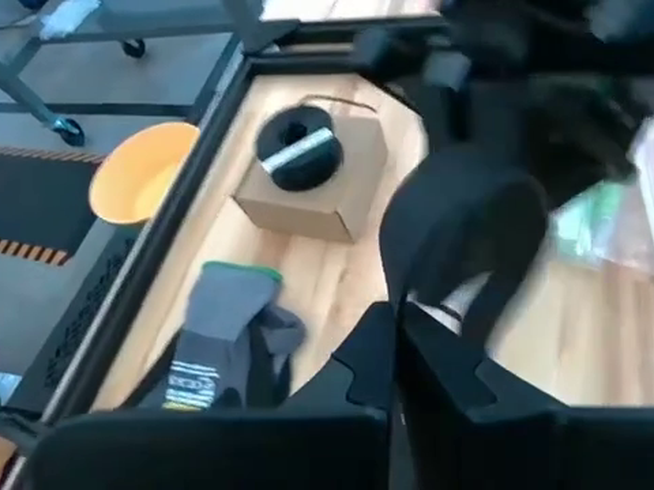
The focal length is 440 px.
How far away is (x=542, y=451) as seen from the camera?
1.50 inches

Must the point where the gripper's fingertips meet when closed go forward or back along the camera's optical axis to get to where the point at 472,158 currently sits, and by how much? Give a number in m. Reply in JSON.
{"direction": "forward", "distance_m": 0.026}

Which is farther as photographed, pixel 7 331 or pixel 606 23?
pixel 7 331

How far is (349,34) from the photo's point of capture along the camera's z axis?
52.3 cm

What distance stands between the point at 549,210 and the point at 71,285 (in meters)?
1.817

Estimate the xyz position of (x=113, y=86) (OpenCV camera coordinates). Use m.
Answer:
(-1.063, -0.795, 2.275)

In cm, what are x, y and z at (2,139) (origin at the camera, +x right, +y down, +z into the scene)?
(-162.3, -52.9, 230.6)

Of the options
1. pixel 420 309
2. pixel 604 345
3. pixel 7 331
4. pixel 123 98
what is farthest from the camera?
pixel 123 98

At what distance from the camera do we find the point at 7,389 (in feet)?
3.538

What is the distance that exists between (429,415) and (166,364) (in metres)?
0.336

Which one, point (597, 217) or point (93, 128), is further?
point (93, 128)

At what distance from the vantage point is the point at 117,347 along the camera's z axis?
0.408m

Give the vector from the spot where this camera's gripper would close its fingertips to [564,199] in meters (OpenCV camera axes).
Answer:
(0.063, -0.035, 0.035)

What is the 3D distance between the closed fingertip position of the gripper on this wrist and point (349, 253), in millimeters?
282

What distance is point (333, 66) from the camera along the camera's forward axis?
512 millimetres

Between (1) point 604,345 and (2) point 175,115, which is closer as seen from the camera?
(1) point 604,345

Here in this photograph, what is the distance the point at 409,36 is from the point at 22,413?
424 mm

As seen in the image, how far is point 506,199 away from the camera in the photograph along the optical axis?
129 millimetres

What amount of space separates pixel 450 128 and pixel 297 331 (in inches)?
9.28

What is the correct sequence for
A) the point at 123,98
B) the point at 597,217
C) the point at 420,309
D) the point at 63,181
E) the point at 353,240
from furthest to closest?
the point at 123,98 → the point at 63,181 → the point at 353,240 → the point at 597,217 → the point at 420,309

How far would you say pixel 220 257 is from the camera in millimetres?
431

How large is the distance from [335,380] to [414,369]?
2.1 centimetres

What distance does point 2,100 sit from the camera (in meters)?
2.525

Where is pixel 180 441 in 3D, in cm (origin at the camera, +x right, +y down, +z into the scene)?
(-1.1, 1.5, 3.4)

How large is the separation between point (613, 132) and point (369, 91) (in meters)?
0.391

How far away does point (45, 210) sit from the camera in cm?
191.5

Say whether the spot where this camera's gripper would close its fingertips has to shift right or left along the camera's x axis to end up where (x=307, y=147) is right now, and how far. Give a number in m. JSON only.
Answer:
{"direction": "left", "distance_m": 0.032}
